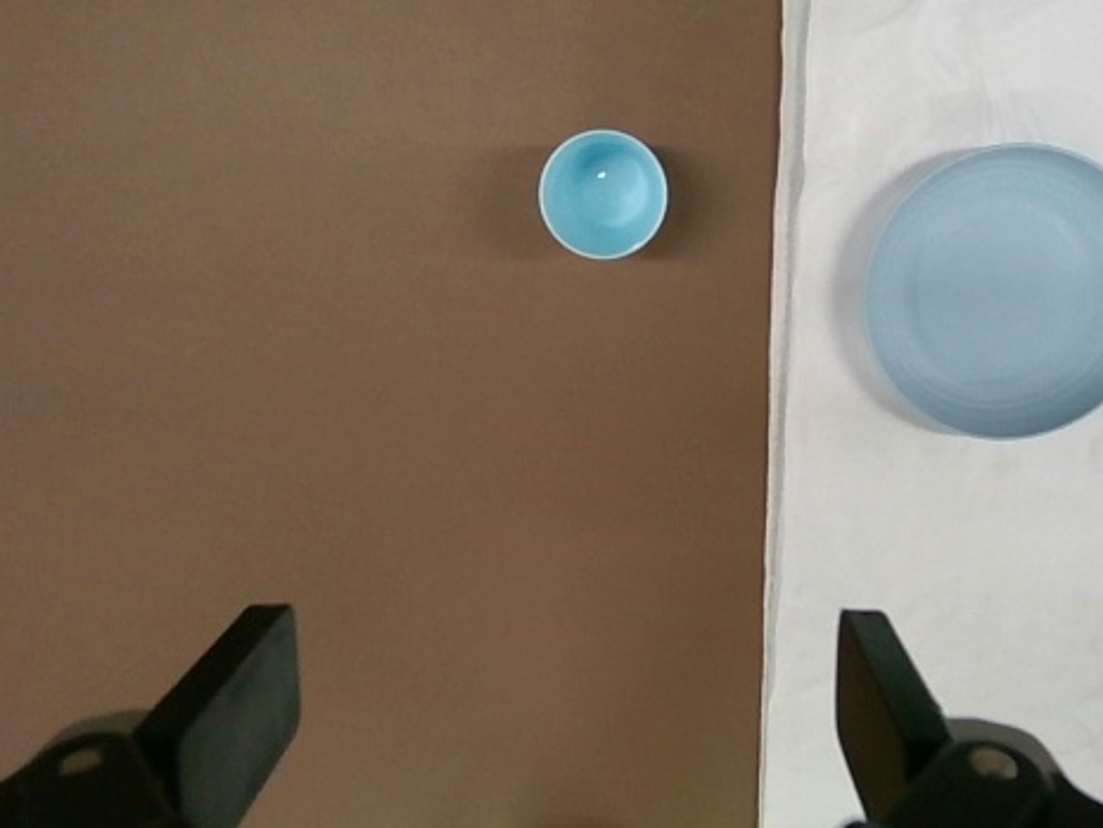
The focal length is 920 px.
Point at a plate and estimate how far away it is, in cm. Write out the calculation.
Pixel: (1014, 288)
Opposite edges: (1014, 145), (1014, 435)
Span in the image = 435 - 145 = 290 px
Real span ≈ 19.6 cm
Depth = focal length · real span / span in the image = 920 · 19.6 / 290 = 62.2 cm
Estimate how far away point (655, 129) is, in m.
0.624
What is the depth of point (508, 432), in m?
0.660
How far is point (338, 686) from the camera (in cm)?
69.4
